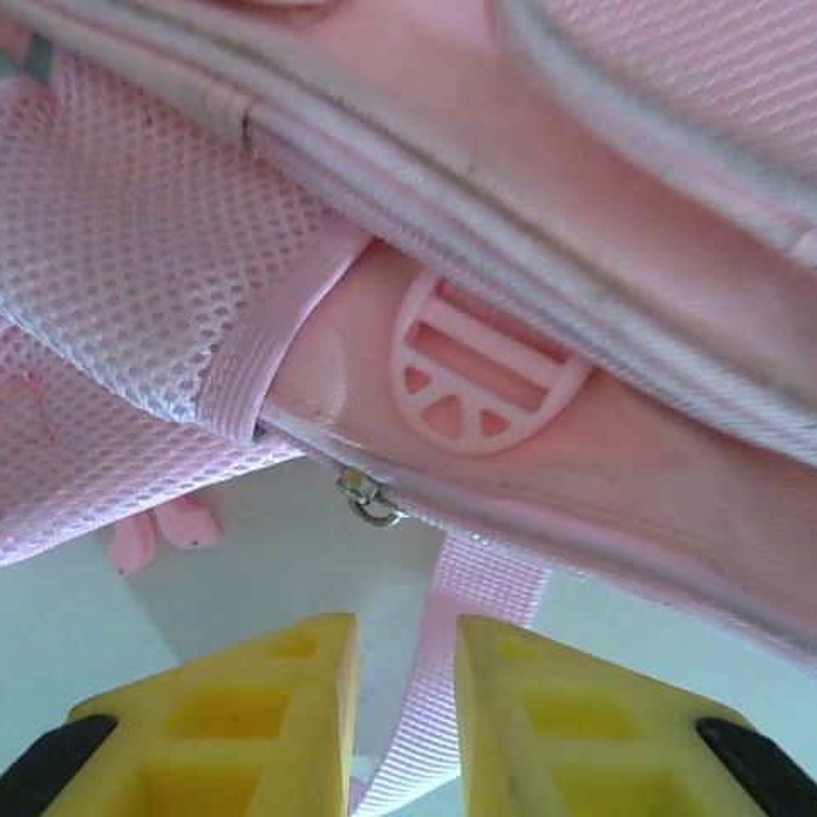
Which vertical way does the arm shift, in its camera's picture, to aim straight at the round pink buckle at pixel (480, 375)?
Up
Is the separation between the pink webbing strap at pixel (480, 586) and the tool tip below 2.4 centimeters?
No
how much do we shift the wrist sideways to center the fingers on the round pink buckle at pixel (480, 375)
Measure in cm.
1.1 centimeters right
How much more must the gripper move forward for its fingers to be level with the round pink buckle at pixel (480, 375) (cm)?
Around 2.9 centimeters
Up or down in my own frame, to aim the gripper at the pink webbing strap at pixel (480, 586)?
Down
